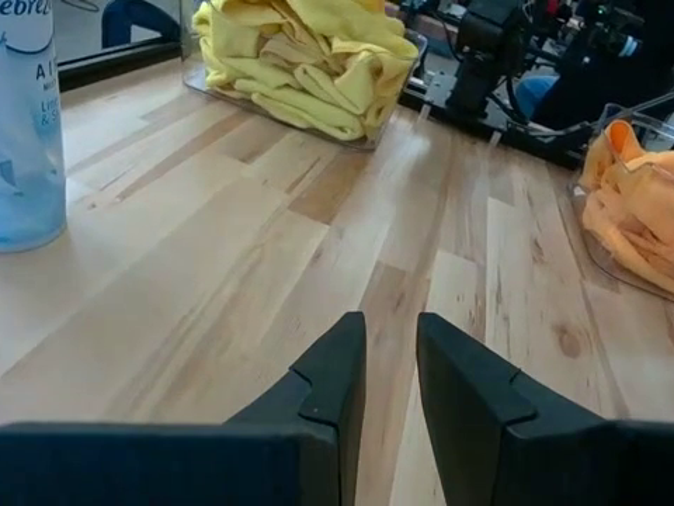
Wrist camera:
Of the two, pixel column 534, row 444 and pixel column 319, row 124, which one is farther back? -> Pixel column 319, row 124
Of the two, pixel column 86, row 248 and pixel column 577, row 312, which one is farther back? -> Pixel column 577, row 312
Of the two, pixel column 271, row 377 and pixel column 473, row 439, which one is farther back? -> Pixel column 271, row 377
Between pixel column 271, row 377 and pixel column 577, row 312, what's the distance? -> 26.1 cm
